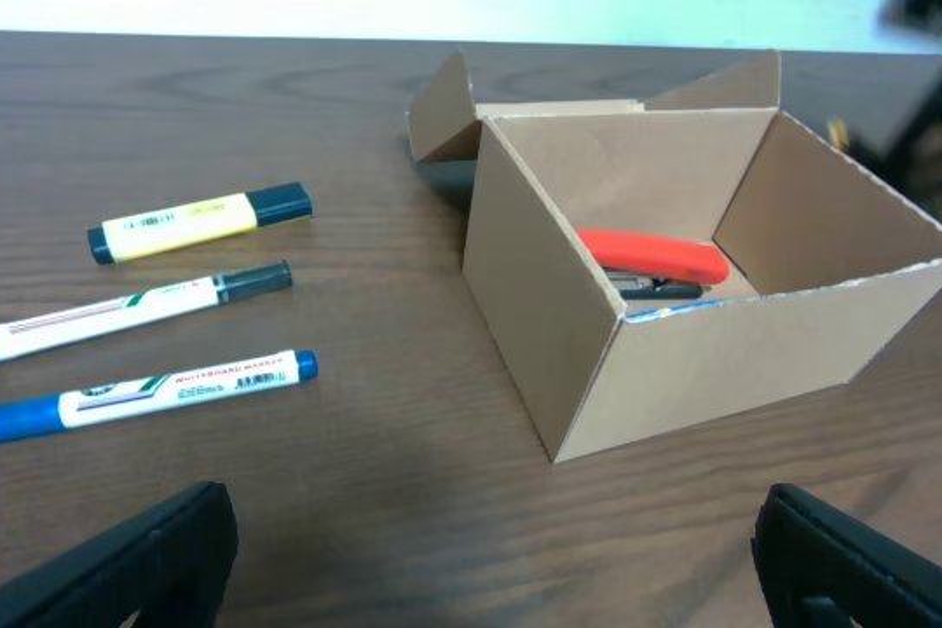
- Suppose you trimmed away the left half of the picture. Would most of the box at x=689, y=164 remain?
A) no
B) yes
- B) yes
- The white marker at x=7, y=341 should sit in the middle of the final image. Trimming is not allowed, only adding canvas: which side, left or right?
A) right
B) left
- B) left
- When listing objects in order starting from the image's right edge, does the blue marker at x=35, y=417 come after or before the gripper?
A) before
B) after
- B) after
